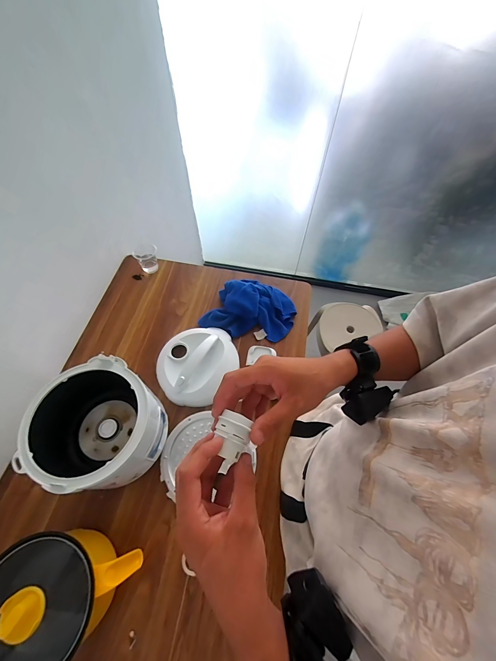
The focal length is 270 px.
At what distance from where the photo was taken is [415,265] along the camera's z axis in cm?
152.2

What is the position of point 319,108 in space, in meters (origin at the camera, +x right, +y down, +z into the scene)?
(0.268, -0.830, 1.015)

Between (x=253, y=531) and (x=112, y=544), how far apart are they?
436 mm

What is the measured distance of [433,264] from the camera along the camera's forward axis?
4.896 feet

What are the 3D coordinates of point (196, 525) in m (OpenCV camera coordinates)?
(-0.042, 0.158, 0.219)

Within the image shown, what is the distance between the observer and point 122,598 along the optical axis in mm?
481

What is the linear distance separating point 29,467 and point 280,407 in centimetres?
41.9

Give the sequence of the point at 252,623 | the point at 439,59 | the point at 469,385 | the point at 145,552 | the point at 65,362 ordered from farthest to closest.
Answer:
1. the point at 439,59
2. the point at 65,362
3. the point at 145,552
4. the point at 469,385
5. the point at 252,623

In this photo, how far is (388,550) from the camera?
22.8cm

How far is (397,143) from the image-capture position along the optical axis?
3.467ft

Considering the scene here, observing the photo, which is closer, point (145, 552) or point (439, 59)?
point (145, 552)

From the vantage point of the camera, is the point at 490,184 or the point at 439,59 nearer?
the point at 439,59

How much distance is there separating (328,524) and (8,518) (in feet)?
2.142

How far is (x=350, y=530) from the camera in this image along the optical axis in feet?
0.883

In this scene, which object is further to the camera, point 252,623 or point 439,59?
point 439,59

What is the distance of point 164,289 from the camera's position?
2.702ft

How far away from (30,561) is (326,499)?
47.6 centimetres

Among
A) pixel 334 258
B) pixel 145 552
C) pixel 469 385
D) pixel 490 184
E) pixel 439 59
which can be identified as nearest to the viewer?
pixel 469 385

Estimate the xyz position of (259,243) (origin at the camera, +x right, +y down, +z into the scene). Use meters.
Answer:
(0.071, -0.516, 1.612)

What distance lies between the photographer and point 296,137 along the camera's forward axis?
3.715 feet

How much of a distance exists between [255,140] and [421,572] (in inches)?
55.18

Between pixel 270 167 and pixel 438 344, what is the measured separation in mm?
1198

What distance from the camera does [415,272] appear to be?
155.5 centimetres
